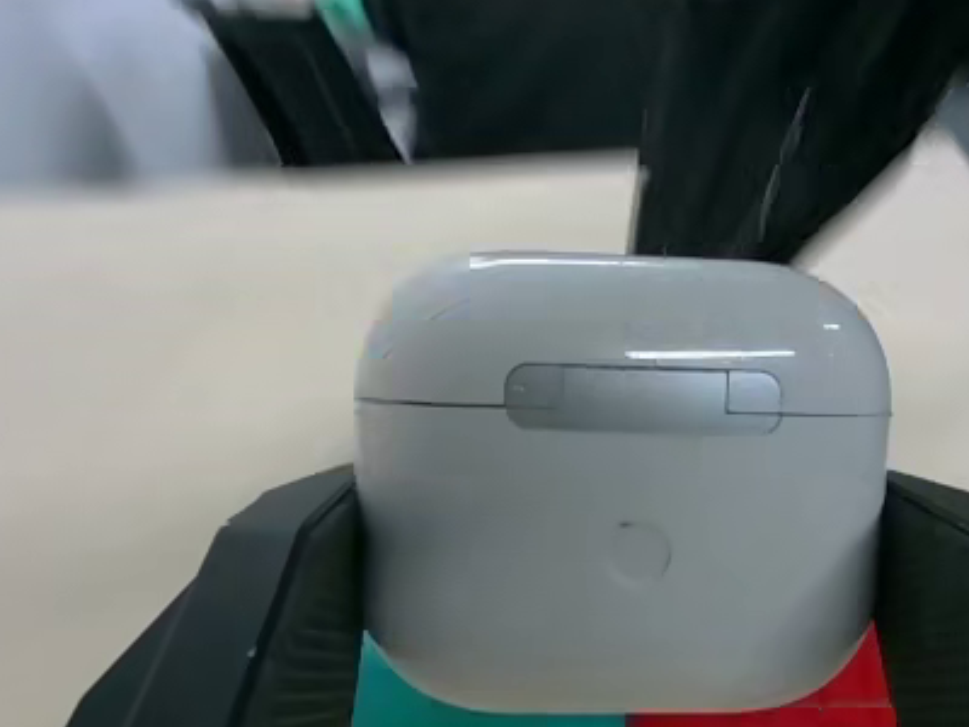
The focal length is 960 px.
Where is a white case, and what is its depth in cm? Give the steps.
Location: (621, 481)
Edges: (357, 484), (885, 484)
Apparent span = 885 - 357 = 528 px
True span ≈ 5.1 cm
Distance = focal length × true span / apparent span = 960 × 5.1 / 528 = 9.3 cm
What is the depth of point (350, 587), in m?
0.091
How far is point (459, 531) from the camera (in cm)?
9.1
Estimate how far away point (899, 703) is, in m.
0.091
